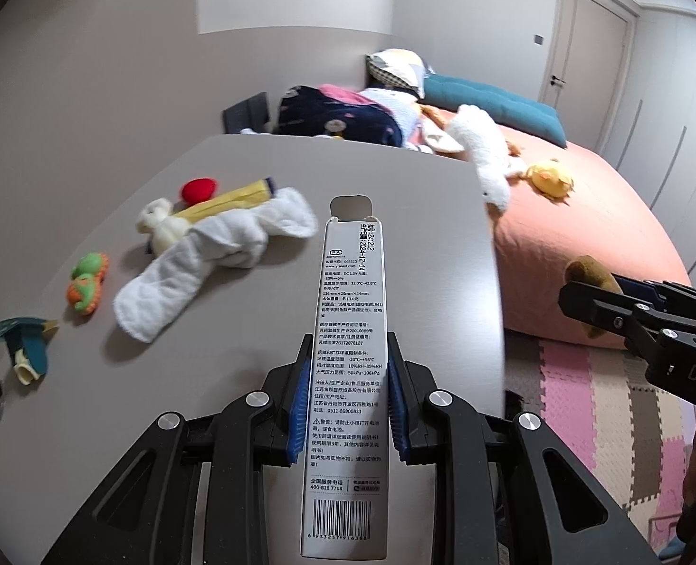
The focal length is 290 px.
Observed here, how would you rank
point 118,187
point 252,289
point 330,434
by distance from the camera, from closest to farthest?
point 330,434, point 252,289, point 118,187

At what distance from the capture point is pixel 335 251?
128 millimetres

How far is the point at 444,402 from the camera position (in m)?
0.075

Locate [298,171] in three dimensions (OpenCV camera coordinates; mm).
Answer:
(-67, -148, 368)

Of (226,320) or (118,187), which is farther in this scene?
(118,187)

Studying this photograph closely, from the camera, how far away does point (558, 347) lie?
995 mm

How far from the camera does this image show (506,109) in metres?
1.460

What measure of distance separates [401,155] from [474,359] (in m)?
0.333

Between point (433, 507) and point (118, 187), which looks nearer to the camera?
point (433, 507)

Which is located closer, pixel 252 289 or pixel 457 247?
pixel 252 289

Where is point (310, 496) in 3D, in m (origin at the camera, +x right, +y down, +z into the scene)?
(-0.012, 0.066, 0.072)

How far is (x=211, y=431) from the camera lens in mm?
69

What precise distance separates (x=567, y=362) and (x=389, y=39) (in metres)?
2.676

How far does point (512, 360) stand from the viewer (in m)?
0.977

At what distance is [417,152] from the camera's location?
0.424 m

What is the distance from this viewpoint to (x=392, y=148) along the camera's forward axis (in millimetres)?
429

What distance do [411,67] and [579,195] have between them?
1.276m

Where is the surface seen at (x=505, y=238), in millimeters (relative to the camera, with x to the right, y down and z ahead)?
(479, -133, 794)

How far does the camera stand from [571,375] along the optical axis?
2.973 feet

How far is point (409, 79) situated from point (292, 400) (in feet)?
6.299

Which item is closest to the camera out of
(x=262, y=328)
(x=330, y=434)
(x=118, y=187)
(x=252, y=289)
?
(x=330, y=434)

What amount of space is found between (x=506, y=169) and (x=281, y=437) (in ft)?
3.855

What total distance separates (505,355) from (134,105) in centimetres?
128.2
